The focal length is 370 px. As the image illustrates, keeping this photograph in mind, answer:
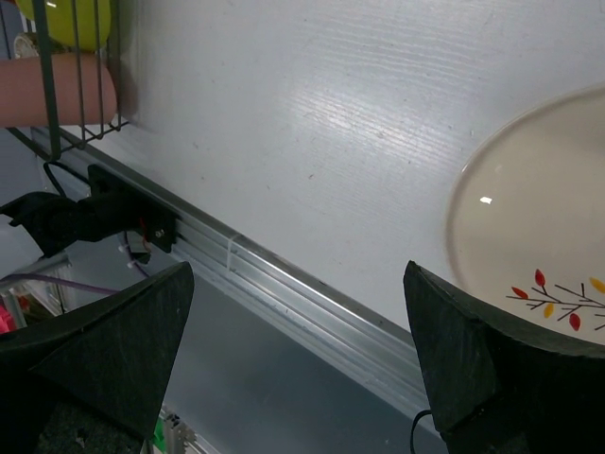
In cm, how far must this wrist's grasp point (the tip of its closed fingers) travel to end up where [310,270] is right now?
26.0

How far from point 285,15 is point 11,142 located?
2.039ft

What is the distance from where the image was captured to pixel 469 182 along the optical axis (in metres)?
0.279

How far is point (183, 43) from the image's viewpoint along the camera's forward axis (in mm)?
393

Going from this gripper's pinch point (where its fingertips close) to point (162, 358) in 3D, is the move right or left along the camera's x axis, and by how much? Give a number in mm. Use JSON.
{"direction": "left", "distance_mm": 42}

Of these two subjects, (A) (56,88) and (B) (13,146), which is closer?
(A) (56,88)

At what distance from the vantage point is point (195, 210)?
487 millimetres

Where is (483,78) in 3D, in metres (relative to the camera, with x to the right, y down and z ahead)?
(0.119, -0.101, 0.252)

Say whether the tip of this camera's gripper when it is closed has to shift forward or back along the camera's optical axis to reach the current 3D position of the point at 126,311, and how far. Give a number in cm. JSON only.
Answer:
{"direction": "back", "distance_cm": 5.3}

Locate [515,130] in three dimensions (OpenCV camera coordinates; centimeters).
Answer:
(14.0, -6.4, 25.1)

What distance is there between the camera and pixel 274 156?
37.9 centimetres

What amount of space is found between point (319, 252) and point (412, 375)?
0.158m

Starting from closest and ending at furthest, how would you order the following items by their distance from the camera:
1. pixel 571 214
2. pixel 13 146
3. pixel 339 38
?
1. pixel 571 214
2. pixel 339 38
3. pixel 13 146

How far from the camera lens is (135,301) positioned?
101 millimetres

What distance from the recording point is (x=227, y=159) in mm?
419

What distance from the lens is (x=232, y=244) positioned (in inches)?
18.30

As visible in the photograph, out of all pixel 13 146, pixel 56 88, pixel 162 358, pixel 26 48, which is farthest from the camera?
pixel 13 146

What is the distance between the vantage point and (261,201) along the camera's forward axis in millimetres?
412

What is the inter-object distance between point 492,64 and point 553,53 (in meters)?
0.035

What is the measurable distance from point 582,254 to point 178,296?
263mm

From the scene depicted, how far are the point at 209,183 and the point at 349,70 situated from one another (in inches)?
8.95

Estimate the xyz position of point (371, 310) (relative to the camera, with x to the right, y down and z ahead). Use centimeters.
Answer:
(6.3, 8.8, 38.1)

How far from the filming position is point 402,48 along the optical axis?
275 millimetres

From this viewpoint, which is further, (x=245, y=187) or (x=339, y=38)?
(x=245, y=187)

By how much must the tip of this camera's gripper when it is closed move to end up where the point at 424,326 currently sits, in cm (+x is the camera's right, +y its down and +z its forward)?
(4.2, 1.4, -3.0)

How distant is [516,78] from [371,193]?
0.139 metres
